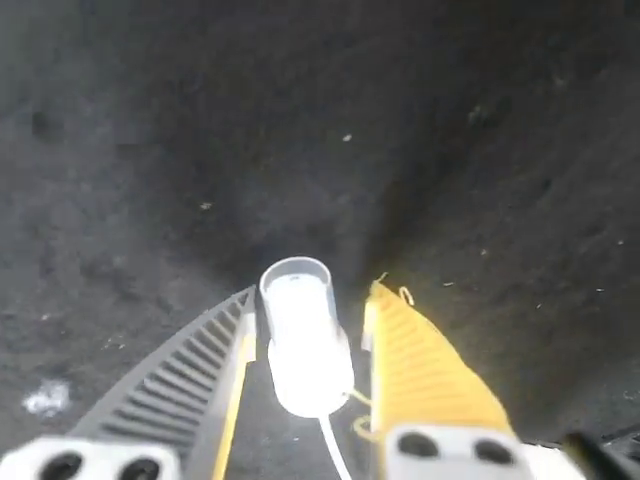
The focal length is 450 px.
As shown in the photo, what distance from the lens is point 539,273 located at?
0.141m

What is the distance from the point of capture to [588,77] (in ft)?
0.332

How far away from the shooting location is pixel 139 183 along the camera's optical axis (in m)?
0.098

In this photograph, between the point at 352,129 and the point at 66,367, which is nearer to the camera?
the point at 352,129

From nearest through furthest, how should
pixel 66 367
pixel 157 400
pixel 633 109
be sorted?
pixel 157 400 → pixel 633 109 → pixel 66 367

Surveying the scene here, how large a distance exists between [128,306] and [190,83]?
62 millimetres

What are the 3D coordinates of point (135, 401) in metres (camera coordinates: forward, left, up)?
(0.088, 0.033, -0.032)

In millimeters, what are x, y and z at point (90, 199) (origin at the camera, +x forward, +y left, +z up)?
(99, 47, 8)

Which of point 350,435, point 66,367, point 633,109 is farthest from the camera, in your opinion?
point 350,435

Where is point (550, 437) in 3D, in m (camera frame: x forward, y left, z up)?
(0.218, -0.116, -0.097)

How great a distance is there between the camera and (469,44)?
92 millimetres

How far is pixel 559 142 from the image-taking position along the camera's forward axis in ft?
0.364

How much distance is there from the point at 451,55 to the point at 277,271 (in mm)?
63

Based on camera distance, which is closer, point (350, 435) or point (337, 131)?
point (337, 131)

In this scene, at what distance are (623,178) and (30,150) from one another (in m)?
0.142

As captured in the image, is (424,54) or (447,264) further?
(447,264)

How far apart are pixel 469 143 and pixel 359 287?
49mm

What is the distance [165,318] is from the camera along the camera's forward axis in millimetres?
125

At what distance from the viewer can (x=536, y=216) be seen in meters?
0.125

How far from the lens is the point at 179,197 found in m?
0.103

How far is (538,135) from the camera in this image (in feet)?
0.356

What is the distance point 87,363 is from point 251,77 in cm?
9.5

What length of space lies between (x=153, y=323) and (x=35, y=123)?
0.197 feet
